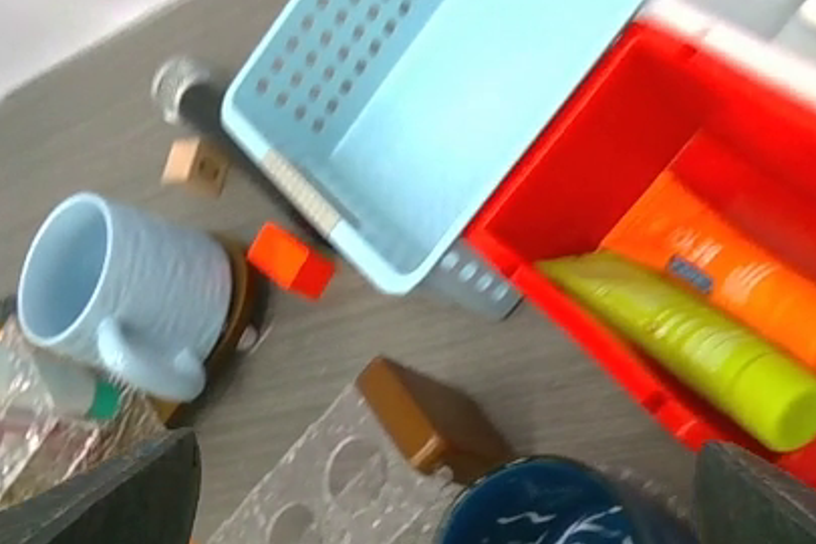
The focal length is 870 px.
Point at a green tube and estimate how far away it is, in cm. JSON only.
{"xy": [744, 377], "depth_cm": 30.5}
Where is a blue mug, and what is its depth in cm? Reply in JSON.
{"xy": [127, 277], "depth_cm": 47.9}
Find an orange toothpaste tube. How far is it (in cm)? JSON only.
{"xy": [673, 236], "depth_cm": 38.5}
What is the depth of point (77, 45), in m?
0.83
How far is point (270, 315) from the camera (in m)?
0.56
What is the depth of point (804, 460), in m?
0.31
